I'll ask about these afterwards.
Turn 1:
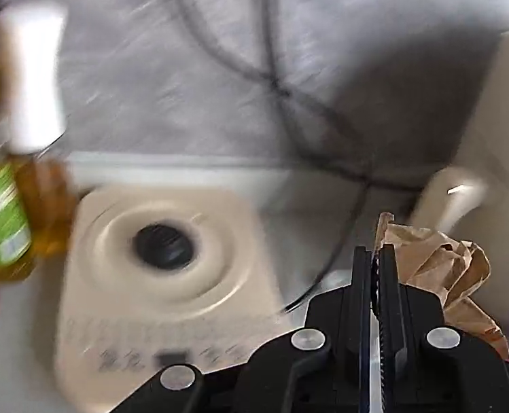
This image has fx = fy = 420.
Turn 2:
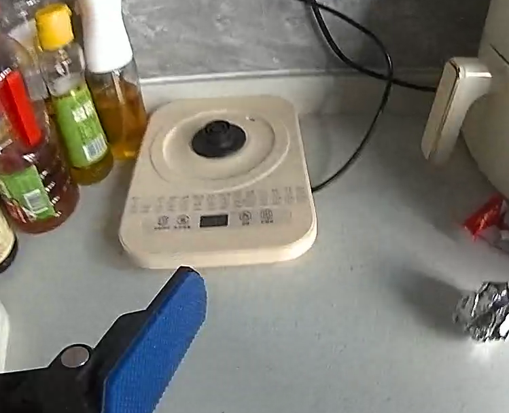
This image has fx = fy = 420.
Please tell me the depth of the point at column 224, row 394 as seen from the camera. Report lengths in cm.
27.3
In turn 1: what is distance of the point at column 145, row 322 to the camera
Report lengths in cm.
29.1
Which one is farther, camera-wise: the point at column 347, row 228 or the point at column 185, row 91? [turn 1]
point at column 347, row 228
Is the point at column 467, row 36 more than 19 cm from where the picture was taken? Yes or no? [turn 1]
Yes
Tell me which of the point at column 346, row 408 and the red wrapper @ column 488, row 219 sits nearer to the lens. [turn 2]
point at column 346, row 408
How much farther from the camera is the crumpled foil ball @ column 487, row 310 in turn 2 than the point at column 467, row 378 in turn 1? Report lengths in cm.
19.6
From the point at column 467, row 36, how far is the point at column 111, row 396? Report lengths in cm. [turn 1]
45.6
